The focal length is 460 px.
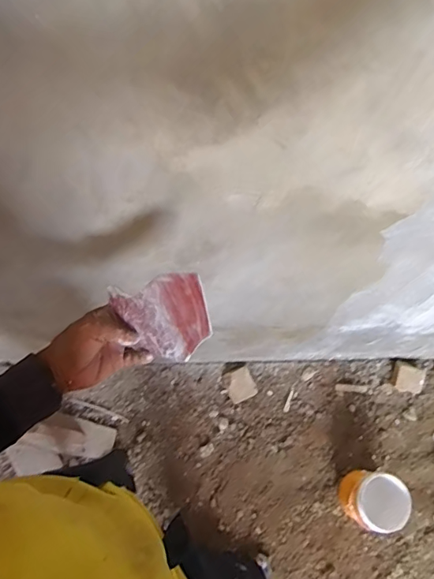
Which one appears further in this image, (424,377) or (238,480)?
(424,377)

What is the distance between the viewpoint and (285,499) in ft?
4.61

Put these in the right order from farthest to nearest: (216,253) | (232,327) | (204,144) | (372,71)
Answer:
(232,327) → (216,253) → (204,144) → (372,71)

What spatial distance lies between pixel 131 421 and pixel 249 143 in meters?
1.15

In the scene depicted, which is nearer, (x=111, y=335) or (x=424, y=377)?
(x=111, y=335)

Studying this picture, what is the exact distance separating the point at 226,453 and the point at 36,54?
4.230 feet

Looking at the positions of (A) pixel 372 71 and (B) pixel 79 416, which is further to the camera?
(B) pixel 79 416

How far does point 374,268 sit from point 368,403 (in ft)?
2.90

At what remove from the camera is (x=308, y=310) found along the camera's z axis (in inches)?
38.94

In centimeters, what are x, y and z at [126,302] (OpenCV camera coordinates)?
(-11.2, 1.6, 57.2)

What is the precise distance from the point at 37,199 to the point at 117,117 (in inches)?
7.10

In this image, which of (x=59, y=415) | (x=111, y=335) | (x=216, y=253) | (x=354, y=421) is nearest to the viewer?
(x=111, y=335)

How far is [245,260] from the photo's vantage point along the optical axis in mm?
733

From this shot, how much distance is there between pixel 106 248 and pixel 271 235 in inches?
9.34

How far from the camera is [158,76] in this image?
371 millimetres

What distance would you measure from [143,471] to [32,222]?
1.01 meters

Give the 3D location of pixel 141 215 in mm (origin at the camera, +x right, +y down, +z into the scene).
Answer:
(-95, -93, 583)

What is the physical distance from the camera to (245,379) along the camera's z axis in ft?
4.90

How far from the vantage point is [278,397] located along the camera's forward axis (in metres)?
1.50

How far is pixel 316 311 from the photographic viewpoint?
98.8 centimetres

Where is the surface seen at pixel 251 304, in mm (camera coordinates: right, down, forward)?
(70, 31, 946)

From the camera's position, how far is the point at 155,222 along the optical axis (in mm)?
601

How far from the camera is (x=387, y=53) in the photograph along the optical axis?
1.185 feet
